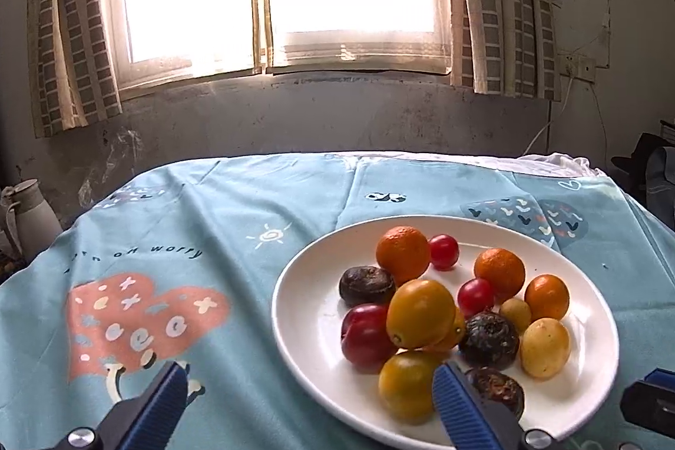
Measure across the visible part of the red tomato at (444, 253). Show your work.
Real span ≈ 3.2 cm
Edge pixels: (442, 234), (446, 270)
Span in pixels = √((446 - 442)² + (270 - 234)²) = 36 px
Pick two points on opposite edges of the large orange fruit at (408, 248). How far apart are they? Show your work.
Real span ≈ 4.3 cm
Edge pixels: (385, 269), (424, 235)
Span in pixels = √((424 - 385)² + (269 - 235)²) = 52 px
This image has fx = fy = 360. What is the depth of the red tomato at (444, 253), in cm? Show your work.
Depth = focal length · real span / span in pixels = 360 · 3.2 / 36 = 32.0 cm
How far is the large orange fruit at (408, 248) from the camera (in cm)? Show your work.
Depth = focal length · real span / span in pixels = 360 · 4.3 / 52 = 29.8 cm
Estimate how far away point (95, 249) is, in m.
0.37
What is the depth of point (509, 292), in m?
0.25
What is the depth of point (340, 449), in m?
0.18
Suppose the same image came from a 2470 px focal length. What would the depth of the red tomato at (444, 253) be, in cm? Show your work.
Depth = focal length · real span / span in pixels = 2470 · 3.2 / 36 = 219.6 cm
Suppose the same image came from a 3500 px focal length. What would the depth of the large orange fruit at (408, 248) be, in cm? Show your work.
Depth = focal length · real span / span in pixels = 3500 · 4.3 / 52 = 289.4 cm
